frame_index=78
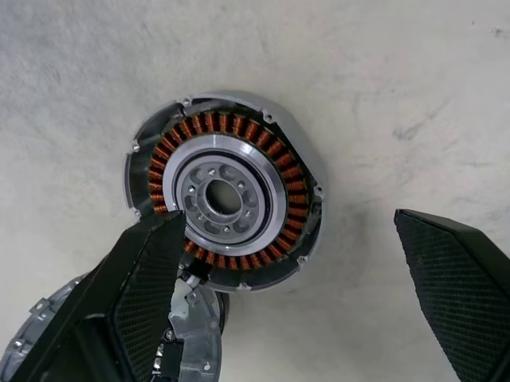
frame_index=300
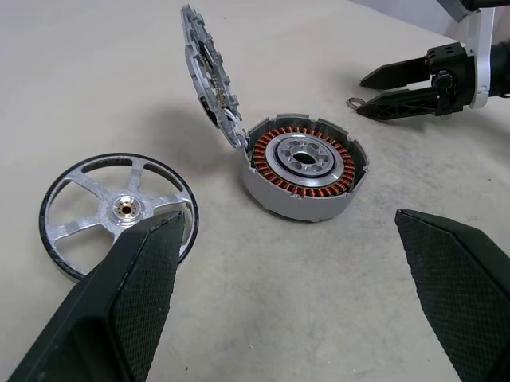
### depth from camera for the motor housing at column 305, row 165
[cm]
The camera is separated from the motor housing at column 305, row 165 by 21.4cm.

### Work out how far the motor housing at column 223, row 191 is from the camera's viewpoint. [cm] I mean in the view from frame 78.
Relative to the camera, the motor housing at column 223, row 191 sits at a depth of 13.3cm.

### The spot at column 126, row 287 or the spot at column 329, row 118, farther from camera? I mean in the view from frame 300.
Looking at the spot at column 126, row 287 and the spot at column 329, row 118, the one further back is the spot at column 329, row 118.

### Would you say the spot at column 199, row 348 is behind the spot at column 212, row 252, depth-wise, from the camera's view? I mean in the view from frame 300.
no

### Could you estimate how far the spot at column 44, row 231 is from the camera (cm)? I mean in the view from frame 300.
Seen from the camera, the spot at column 44, row 231 lies at a depth of 14.6cm.

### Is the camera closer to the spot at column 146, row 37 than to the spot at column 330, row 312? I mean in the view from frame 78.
yes

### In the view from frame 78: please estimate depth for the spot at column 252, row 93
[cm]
Along the camera's viewing axis, the spot at column 252, row 93 is 12.6cm out.

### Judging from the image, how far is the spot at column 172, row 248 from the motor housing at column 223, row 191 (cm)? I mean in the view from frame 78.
The actual distance between the spot at column 172, row 248 and the motor housing at column 223, row 191 is close to 4.7cm.

